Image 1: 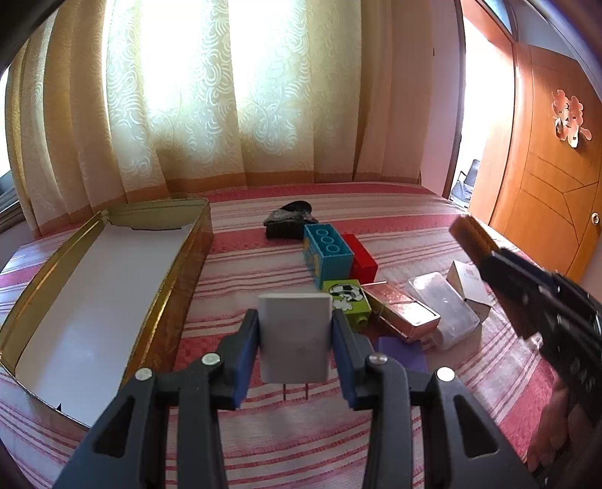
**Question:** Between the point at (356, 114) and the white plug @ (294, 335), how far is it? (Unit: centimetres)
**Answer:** 49.2 centimeters

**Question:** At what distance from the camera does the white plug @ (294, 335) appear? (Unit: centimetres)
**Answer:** 10.7 centimeters

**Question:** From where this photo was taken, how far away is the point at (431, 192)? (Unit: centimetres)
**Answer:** 56.8 centimeters

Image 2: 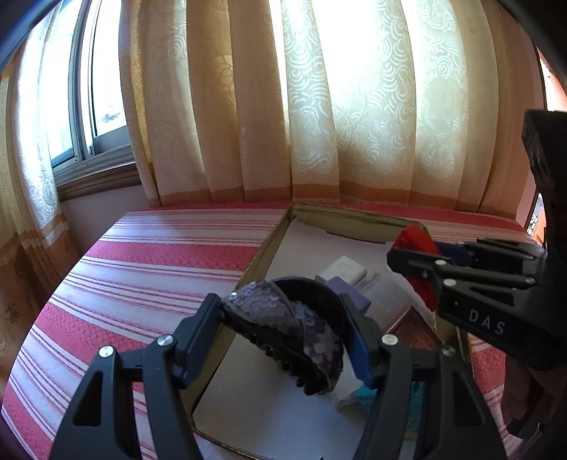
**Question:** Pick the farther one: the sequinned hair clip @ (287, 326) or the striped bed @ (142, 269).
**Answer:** the striped bed

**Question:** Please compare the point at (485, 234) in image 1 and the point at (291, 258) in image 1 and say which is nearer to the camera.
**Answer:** the point at (485, 234) in image 1

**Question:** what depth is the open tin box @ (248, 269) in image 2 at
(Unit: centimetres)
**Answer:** 18.6 centimeters

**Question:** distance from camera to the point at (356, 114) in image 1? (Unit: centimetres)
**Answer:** 42.2 centimeters

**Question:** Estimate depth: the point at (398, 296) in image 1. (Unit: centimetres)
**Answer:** 18.8 centimeters

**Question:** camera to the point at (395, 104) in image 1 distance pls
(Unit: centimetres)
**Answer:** 42.5 centimeters

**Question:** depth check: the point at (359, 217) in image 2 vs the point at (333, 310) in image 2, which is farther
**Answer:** the point at (359, 217) in image 2

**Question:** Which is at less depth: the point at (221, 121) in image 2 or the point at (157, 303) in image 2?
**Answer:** the point at (157, 303) in image 2

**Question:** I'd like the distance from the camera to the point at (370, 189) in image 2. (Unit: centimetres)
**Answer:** 40.1 centimeters

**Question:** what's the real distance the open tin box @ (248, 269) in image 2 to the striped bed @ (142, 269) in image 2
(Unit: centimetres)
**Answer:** 18.4 centimeters

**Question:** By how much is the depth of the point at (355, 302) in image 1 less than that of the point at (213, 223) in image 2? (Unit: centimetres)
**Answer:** 18.9 centimeters

